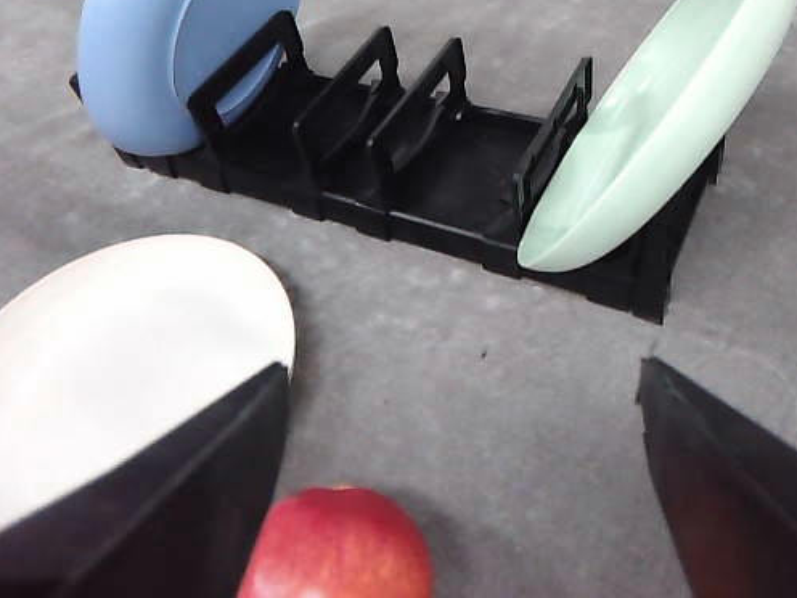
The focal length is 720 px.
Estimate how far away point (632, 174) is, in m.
0.269
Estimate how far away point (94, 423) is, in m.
0.392
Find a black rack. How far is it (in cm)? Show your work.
Location: (418, 164)
Endpoints: (395, 239), (454, 38)
Size in the image = sqrt((454 - 395)^2 + (239 - 38)^2) = 209 px
Actual size: about 12.8 cm
Depth = focal length * actual size / size in the image = 720 * 12.8 / 209 = 44.1 cm
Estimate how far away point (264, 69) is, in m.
0.521
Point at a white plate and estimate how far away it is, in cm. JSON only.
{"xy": [147, 328], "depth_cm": 43.0}
